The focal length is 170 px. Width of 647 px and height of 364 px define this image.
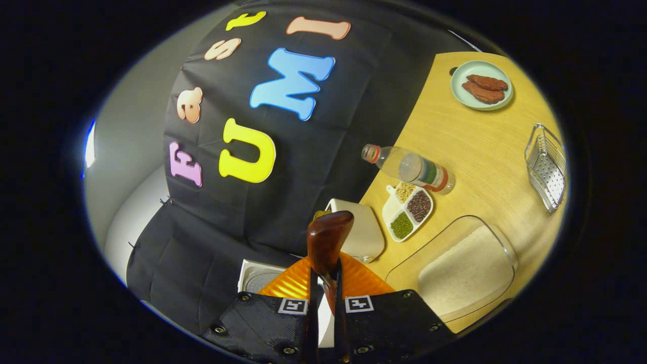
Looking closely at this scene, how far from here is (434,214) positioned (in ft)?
1.028

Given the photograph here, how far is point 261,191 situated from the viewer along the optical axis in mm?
815

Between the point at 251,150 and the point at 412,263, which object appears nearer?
the point at 412,263

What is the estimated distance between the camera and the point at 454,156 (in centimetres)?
29.2

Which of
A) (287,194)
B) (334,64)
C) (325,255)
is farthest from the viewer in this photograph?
(287,194)

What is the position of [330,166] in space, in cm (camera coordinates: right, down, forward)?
(2.8, -9.8, 75.0)

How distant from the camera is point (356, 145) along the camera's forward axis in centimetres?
69.3

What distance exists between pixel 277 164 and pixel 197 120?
0.570 metres

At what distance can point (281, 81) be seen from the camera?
1.805ft

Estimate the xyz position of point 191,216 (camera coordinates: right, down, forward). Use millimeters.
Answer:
(-983, 263, 876)

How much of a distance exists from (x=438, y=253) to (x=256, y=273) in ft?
1.699

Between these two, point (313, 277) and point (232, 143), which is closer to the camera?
point (313, 277)

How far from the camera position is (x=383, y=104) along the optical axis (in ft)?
1.902

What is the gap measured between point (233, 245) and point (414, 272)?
1050 millimetres

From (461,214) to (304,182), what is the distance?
0.679 metres

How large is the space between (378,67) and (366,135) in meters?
0.364

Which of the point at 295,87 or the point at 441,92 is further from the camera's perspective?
the point at 295,87

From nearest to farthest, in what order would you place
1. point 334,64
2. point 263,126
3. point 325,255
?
1. point 325,255
2. point 334,64
3. point 263,126

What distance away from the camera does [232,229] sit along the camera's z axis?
36.23 inches

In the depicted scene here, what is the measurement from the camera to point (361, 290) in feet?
0.259

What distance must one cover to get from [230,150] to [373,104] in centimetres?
72.1

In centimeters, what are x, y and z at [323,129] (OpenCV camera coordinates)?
(-0.6, -26.8, 66.5)

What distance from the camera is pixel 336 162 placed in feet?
2.429
